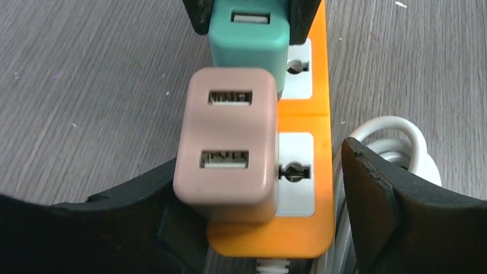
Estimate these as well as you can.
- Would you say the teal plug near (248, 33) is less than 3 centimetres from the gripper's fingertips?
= No.
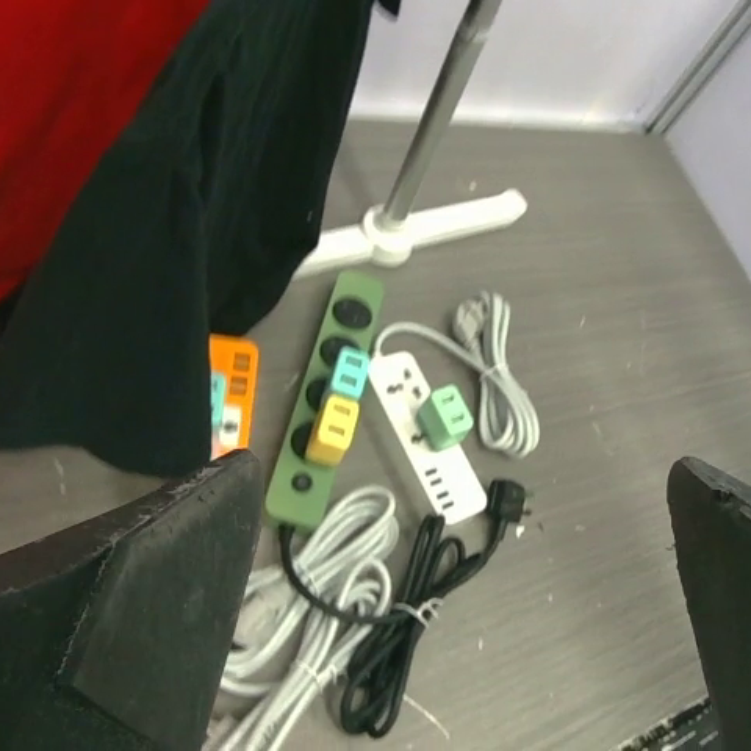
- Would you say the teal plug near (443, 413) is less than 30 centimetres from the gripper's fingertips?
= No.
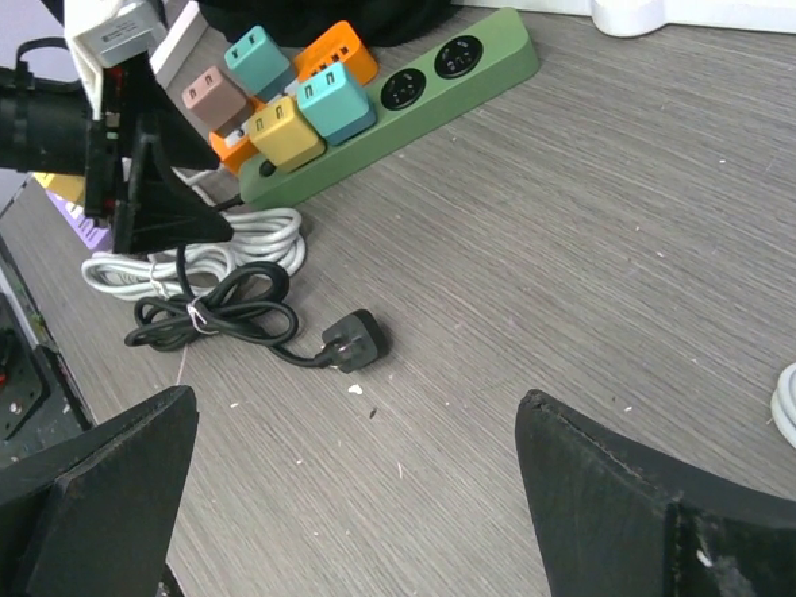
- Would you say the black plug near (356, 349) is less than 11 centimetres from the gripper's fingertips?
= No.
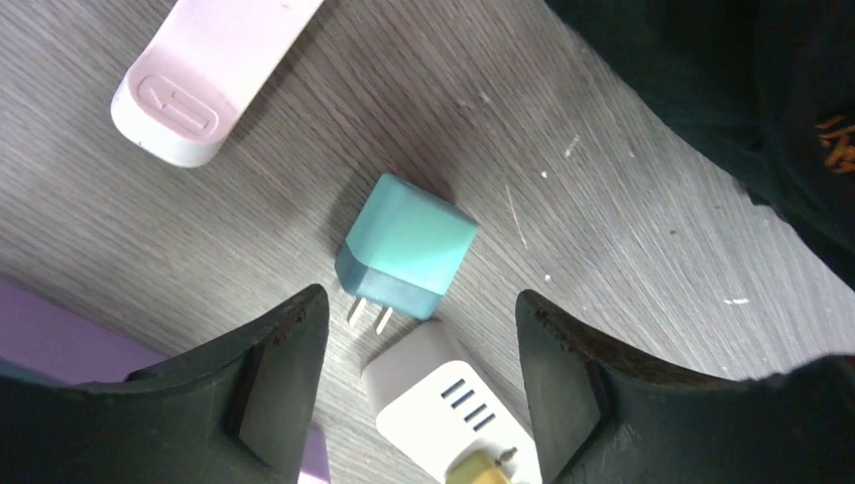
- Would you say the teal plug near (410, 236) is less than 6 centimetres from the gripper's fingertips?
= Yes.
